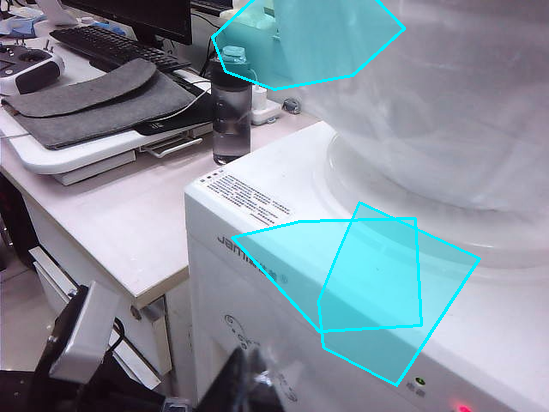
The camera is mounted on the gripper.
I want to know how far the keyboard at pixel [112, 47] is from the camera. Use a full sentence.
Looking through the camera, the keyboard at pixel [112, 47] is about 97.4 centimeters away.
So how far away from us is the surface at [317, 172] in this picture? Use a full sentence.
The photo places the surface at [317, 172] at a depth of 32.1 centimeters.
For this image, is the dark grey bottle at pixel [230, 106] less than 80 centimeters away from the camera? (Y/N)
Y
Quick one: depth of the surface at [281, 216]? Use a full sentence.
The surface at [281, 216] lies at roughly 27.6 centimeters from the camera.
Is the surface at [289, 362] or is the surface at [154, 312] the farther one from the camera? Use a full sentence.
Checking the surface at [289, 362] against the surface at [154, 312], the farther from the camera turns out to be the surface at [154, 312].
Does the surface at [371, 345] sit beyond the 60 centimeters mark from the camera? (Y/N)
N
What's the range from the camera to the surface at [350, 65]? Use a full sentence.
Looking through the camera, the surface at [350, 65] is about 20.2 centimeters away.
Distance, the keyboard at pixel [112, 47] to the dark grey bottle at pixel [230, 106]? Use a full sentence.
The distance of the keyboard at pixel [112, 47] from the dark grey bottle at pixel [230, 106] is about 50.7 centimeters.
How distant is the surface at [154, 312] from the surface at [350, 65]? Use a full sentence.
The actual distance between the surface at [350, 65] and the surface at [154, 312] is close to 42.5 centimeters.
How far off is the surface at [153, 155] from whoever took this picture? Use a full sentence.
The distance from the camera to the surface at [153, 155] is 74.5 centimeters.
